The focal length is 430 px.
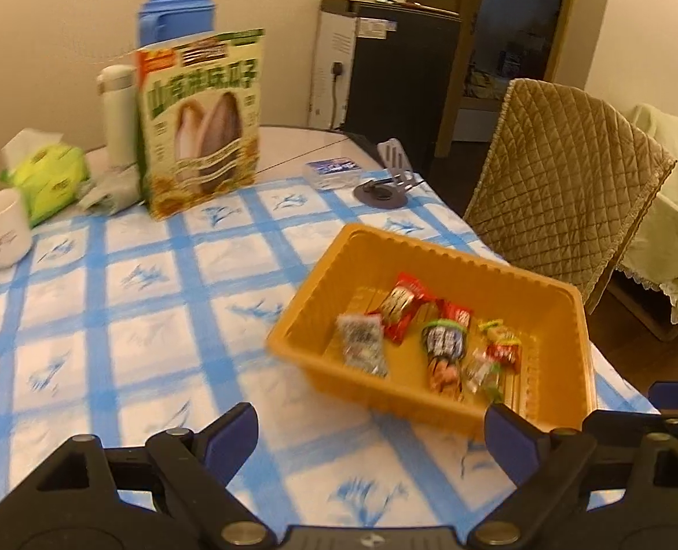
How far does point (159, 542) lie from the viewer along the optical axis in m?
0.05

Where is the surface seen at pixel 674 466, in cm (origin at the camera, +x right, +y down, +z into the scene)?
(7.2, 4.0, 6.5)

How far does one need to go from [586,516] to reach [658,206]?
196.6cm

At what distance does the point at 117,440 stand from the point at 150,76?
0.40 m

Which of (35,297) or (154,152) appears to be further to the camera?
(154,152)

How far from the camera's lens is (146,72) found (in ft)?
1.43

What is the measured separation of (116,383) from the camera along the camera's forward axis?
0.35m

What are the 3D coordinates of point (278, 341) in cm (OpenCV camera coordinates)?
(-4.7, 5.0, 32.5)

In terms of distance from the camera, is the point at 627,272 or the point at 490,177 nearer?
the point at 490,177

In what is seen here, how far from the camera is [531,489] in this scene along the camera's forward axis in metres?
0.07

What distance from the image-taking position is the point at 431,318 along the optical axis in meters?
0.45

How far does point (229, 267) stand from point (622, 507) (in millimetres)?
484

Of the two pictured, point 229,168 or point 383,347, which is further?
point 229,168

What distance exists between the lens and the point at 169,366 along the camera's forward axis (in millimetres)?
375

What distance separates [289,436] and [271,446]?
1.7cm

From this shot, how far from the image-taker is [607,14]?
4.543 ft

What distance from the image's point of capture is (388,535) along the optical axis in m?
0.06
